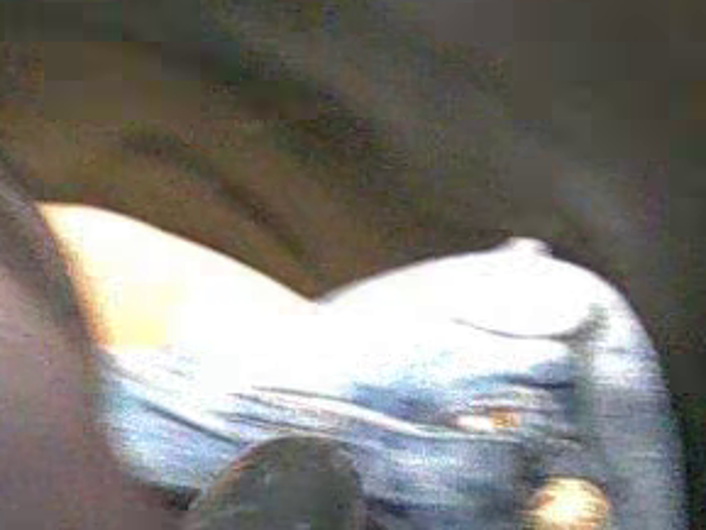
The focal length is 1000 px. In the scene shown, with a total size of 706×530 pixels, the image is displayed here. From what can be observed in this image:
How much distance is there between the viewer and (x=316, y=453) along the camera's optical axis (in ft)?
0.302

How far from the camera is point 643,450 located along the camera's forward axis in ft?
0.873

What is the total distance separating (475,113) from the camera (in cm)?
29.5

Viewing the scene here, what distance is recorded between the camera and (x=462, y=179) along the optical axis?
308 mm

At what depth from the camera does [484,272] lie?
28.4 centimetres

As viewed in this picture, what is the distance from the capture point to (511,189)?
0.981ft

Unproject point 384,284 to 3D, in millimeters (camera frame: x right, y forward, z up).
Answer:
(9, 289, -6)

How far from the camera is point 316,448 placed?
0.093 metres

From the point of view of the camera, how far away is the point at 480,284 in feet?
0.918

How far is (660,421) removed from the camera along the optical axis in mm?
271
